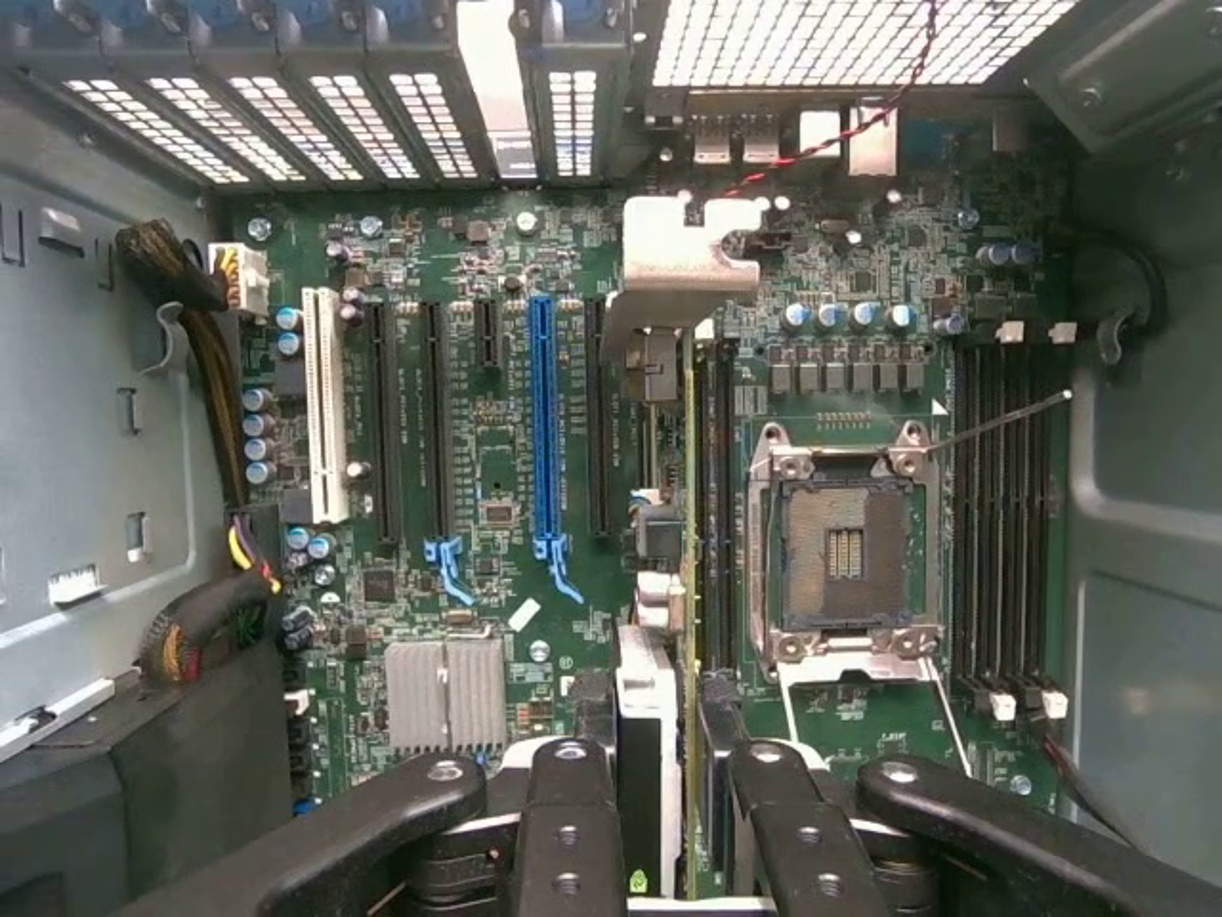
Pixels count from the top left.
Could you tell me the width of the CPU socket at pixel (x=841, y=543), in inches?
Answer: approximately 3.0 inches
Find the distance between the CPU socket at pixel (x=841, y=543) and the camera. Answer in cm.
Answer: approximately 29.5 centimeters
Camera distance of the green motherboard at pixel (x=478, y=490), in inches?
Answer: approximately 11.4 inches
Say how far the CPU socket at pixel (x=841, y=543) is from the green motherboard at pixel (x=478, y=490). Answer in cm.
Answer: approximately 14.3 centimeters
